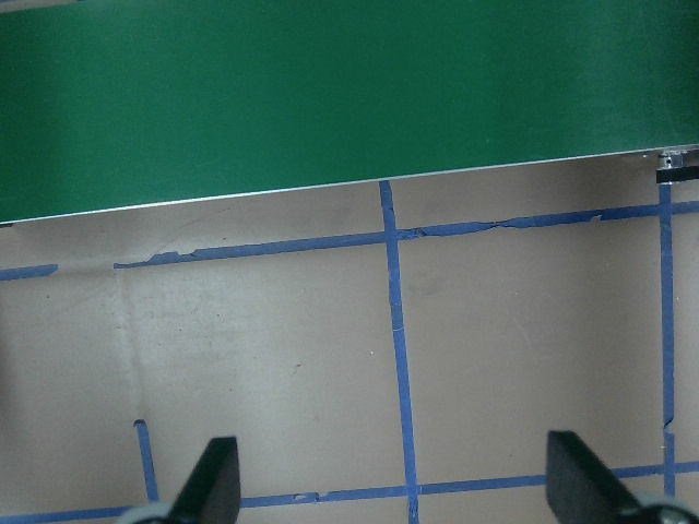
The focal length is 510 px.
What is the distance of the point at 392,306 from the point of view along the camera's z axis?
455mm

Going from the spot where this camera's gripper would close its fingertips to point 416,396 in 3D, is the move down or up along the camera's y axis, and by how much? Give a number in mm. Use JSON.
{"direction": "down", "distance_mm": 66}

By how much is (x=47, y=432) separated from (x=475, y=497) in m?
0.408

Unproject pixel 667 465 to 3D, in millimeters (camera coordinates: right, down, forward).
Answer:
(293, 189, 468)

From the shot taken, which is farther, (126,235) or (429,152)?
(126,235)

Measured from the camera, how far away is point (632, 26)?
35.3 cm

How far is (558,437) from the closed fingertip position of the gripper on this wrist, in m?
0.051

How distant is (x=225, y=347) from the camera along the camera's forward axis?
18.25 inches

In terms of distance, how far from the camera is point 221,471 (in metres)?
0.127

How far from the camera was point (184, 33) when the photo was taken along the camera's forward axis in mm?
361

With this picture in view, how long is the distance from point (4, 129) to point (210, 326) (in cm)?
22.1

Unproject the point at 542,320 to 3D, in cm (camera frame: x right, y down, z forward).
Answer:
(17.0, 5.2, 45.4)

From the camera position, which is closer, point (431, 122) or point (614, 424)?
point (431, 122)

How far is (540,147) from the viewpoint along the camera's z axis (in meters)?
0.364

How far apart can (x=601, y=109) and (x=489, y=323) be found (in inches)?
7.74

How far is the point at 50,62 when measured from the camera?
1.199 feet

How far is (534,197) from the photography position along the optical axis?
1.442 feet

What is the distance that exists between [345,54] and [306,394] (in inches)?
11.53

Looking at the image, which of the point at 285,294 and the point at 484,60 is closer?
the point at 484,60

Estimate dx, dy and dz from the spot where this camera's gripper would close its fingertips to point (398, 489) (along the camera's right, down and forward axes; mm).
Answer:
(32, 156, 317)

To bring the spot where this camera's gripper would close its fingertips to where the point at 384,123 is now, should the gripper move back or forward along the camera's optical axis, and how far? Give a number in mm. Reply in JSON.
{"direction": "forward", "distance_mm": 205}

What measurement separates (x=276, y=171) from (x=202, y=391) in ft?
0.741

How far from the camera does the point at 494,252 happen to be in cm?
44.7

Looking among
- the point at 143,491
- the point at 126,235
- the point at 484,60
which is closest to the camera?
the point at 484,60

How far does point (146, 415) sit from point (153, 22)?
33.7 centimetres

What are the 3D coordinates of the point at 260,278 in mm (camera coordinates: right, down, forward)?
(-82, 15, 455)

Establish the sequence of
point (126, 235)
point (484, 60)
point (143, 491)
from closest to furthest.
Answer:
point (484, 60)
point (126, 235)
point (143, 491)
